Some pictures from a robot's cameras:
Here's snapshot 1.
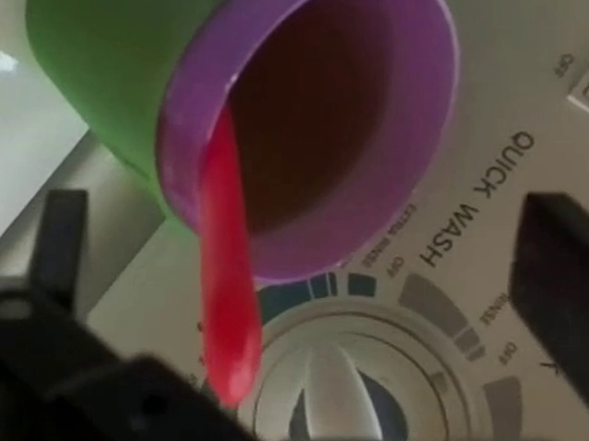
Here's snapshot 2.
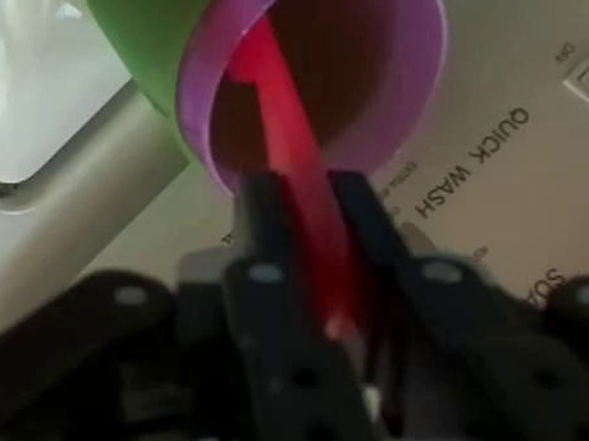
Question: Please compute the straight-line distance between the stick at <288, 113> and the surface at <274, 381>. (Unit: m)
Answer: 0.101 m.

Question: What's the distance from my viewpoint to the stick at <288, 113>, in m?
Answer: 0.193 m.

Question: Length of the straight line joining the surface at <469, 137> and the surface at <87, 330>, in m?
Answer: 0.230 m.

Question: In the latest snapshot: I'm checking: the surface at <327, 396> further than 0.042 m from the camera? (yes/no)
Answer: Yes.

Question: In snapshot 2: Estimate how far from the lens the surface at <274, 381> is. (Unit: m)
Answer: 0.100 m.

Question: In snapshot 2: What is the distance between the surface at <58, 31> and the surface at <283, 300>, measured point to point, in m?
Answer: 0.217 m.

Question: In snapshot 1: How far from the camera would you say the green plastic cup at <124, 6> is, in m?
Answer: 0.216 m.

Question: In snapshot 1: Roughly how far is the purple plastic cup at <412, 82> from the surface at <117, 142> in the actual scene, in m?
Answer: 0.075 m.

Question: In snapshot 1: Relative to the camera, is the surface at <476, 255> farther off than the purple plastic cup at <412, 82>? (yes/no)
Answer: Yes.

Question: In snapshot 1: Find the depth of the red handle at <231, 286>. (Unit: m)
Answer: 0.153 m.

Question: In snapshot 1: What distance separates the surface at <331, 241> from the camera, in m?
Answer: 0.239 m.

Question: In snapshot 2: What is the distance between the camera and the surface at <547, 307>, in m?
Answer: 0.134 m.

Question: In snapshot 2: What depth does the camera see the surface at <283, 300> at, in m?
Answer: 0.122 m.

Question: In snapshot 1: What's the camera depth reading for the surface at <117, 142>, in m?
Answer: 0.220 m.

